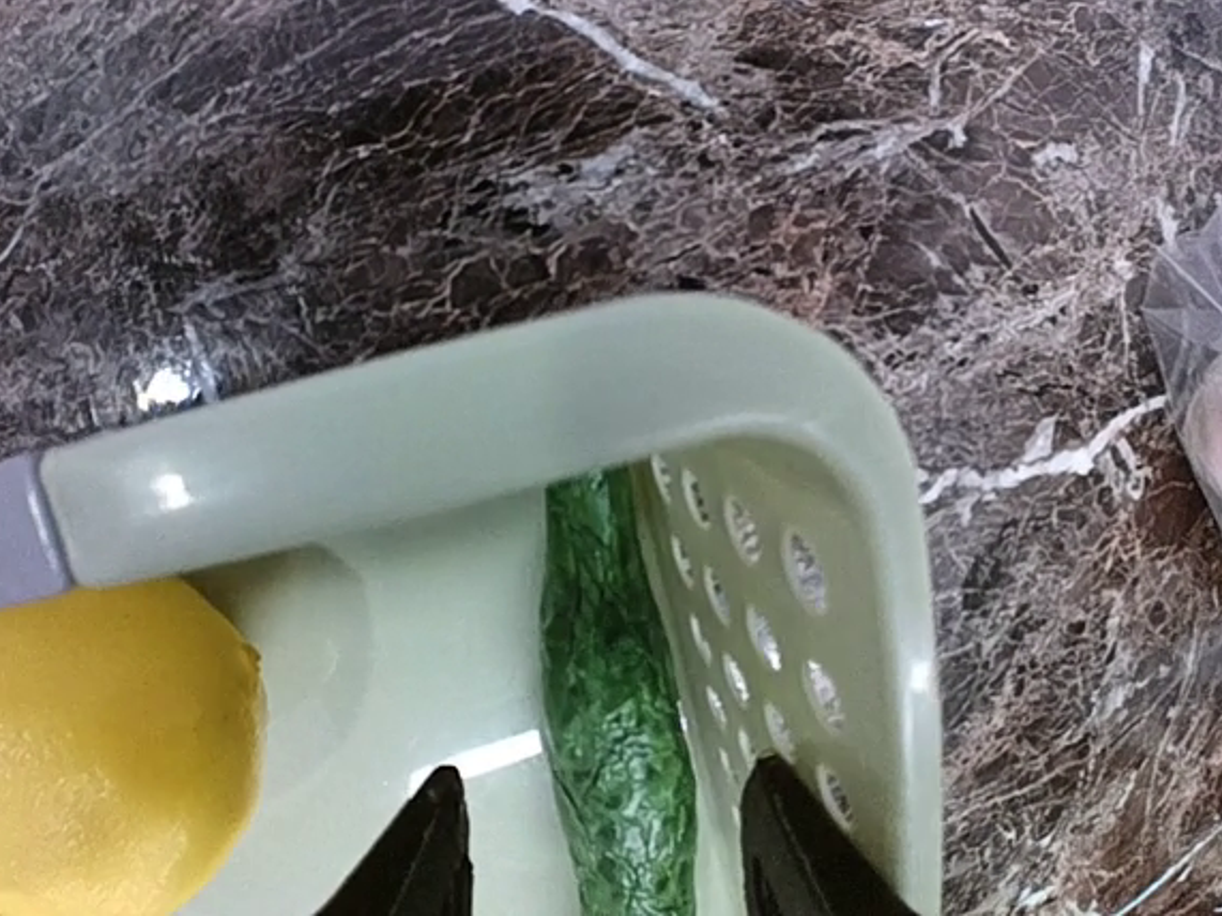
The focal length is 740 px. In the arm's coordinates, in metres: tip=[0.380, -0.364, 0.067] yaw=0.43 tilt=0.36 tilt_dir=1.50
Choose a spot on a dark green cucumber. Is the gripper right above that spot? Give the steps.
Dark green cucumber: pixel (617, 743)
Where the gripper would land: (589, 733)
Gap right in the picture ≈ 0.005 m
Gap up in the picture ≈ -0.001 m
Picture right, in the arm's axes = (cos(yaw), sin(yaw)) = (cos(0.43), sin(0.43)) = (0.909, 0.417)
Picture up, in the arm's axes = (-sin(yaw), cos(yaw)) = (-0.417, 0.909)
Move = gap right × picture right + gap up × picture up = 0.005 × (0.909, 0.417) + (-0.001) × (-0.417, 0.909) = (0.005, 0.001) m
New position = tip + move = (0.380, -0.364) + (0.005, 0.001) = (0.385, -0.363) m
Distance to move = √(0.005² + 0.001²) = 0.005 m
Lined up (within 0.02 m)? 0.005 < 0.02, so yes
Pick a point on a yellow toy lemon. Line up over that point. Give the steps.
Yellow toy lemon: pixel (93, 718)
Where the gripper would land: (589, 733)
Gap right in the picture ≈ -0.076 m
Gap up in the picture ≈ 0.010 m
Picture right, in the arm's axes = (cos(yaw), sin(yaw)) = (cos(0.43), sin(0.43)) = (0.909, 0.417)
Picture up, in the arm's axes = (-sin(yaw), cos(yaw)) = (-0.417, 0.909)
Move = gap right × picture right + gap up × picture up = -0.076 × (0.909, 0.417) + 0.010 × (-0.417, 0.909) = (-0.073, -0.023) m
New position = tip + move = (0.380, -0.364) + (-0.073, -0.023) = (0.307, -0.387) m
Distance to move = √((-0.073)² + (-0.023)²) = 0.077 m
Already lined up (within 0.02 m)? 0.077 ≥ 0.02, so no
